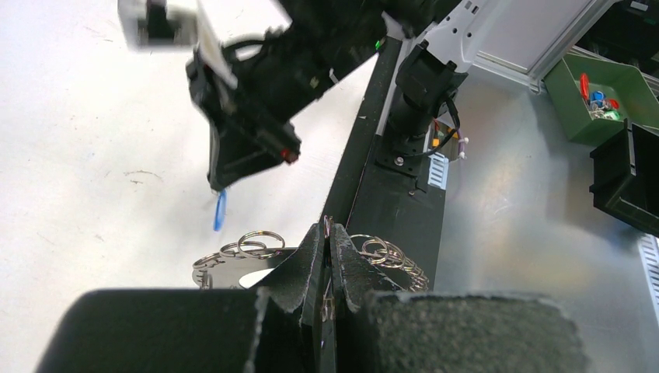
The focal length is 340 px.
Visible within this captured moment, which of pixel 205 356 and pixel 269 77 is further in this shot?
pixel 269 77

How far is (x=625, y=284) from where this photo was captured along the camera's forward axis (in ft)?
1.621

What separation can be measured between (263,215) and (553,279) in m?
0.414

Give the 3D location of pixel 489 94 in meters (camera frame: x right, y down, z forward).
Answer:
(0.307, -0.188, 0.661)

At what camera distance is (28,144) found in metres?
0.407

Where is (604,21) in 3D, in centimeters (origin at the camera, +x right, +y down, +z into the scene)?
(153.7, -95.4, 188.4)

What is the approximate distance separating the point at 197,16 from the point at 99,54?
1.378 feet

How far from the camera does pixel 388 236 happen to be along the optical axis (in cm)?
44.8

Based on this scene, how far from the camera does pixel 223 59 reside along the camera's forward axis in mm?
223

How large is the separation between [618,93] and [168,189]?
2.995 ft

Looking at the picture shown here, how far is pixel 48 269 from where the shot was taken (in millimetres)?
342

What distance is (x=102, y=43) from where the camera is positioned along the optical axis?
51.7 centimetres

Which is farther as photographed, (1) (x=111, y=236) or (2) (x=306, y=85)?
(1) (x=111, y=236)

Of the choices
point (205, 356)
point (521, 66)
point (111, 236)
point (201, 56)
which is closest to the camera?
point (205, 356)

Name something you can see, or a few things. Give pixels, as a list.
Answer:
- keyring [233, 270]

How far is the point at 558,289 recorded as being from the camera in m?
0.464

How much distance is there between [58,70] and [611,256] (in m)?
0.869

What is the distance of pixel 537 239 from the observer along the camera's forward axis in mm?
502
